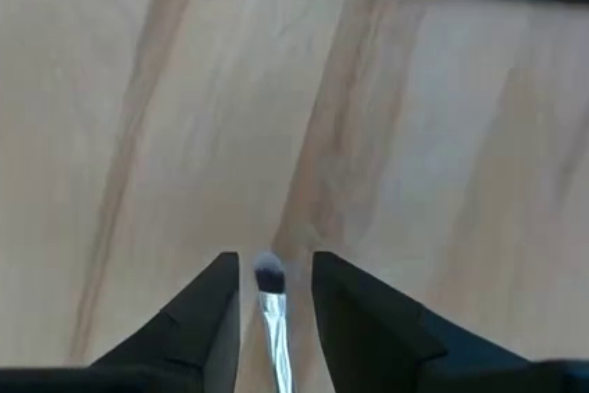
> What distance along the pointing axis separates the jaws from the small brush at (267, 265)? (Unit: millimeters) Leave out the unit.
11
